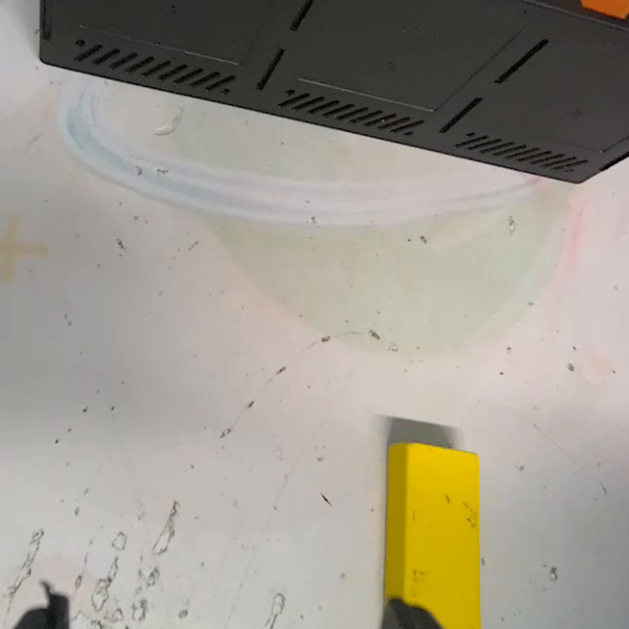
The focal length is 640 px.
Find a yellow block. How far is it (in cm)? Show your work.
Pixel: (430, 538)
Edges: (386, 556), (479, 556)
Span in pixels = 479 − 386 = 93 px
Real span ≈ 3.3 cm
Depth = focal length × real span ÷ span in pixels = 640 × 3.3 ÷ 93 = 22.7 cm
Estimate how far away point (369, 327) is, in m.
0.255
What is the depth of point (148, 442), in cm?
22.1
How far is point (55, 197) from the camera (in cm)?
23.6
